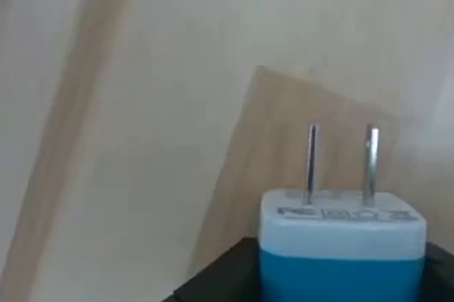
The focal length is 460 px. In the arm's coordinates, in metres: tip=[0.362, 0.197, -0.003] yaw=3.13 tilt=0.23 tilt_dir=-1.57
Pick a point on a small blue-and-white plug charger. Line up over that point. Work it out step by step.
Small blue-and-white plug charger: at (339, 299)
Spot straight below the gripper: (332, 253)
Gap right in the picture ≈ -0.001 m
Gap up in the picture ≈ -0.002 m
Picture right, in the arm's axes = (cos(yaw), sin(yaw)) = (cos(3.13), sin(3.13)) = (-1.000, 0.012)
Picture up, in the arm's axes = (-sin(yaw), cos(yaw)) = (-0.012, -1.000)
Move = gap right × picture right + gap up × picture up = -0.001 × (-1.000, 0.012) + (-0.002) × (-0.012, -1.000) = (0.001, 0.002) m
Goal = tip + move = (0.362, 0.197) + (0.001, 0.002) = (0.363, 0.199) m
Distance to move = √(0.001² + 0.002²) = 0.002 m
Lined up to begin with (within 0.02 m)? 0.002 < 0.02, so yes
